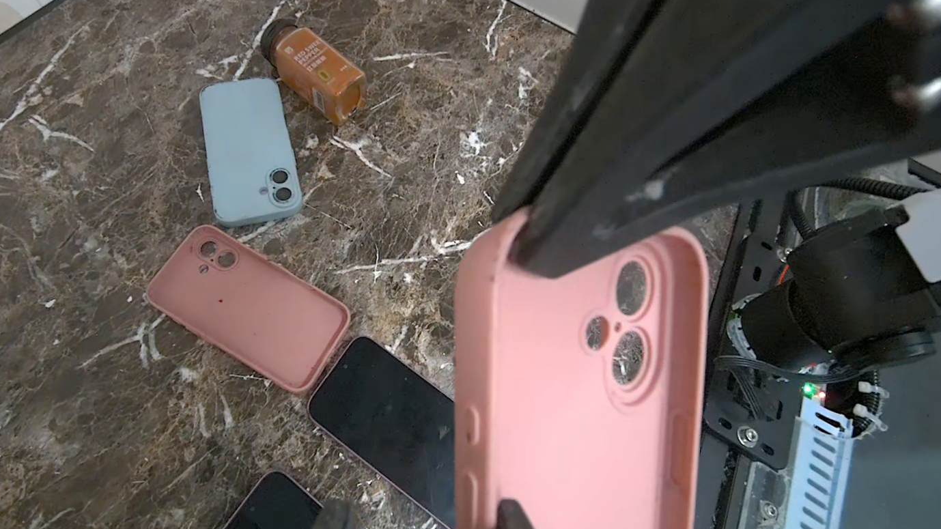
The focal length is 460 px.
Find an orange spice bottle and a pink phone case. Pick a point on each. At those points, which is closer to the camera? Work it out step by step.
Orange spice bottle: at (314, 70), depth ≈ 42.4 cm
Pink phone case: at (273, 321), depth ≈ 36.3 cm
Depths: 36.3 < 42.4
Closer to the camera: pink phone case
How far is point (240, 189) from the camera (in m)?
0.40
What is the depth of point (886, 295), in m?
0.27
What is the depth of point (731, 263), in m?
0.44
